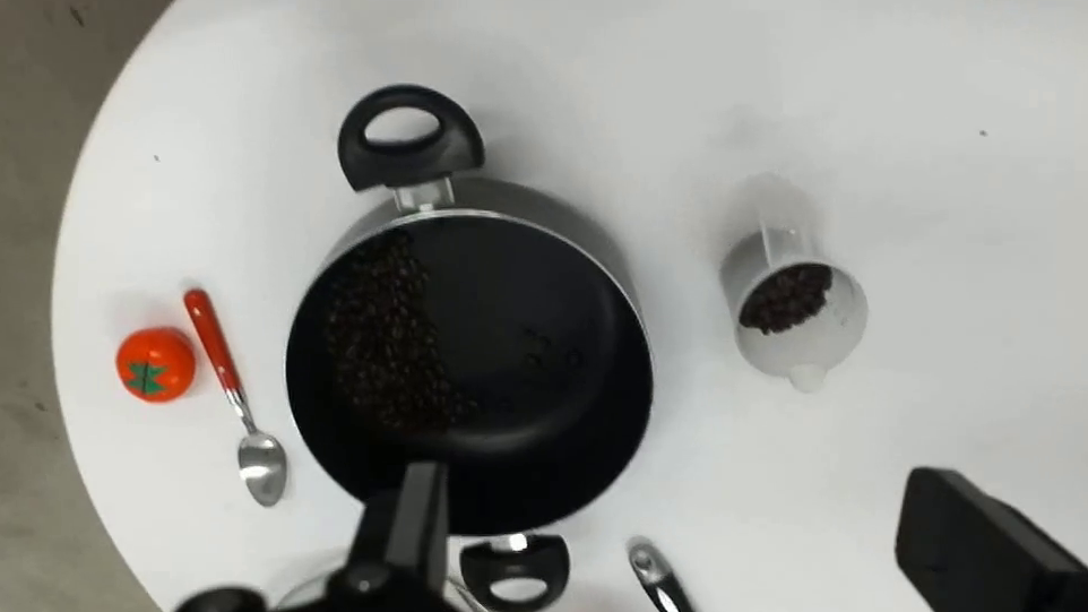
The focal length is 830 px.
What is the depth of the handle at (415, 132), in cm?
47.5
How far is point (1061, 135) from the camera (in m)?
0.550
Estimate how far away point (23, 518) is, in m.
1.797
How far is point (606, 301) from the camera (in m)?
0.613
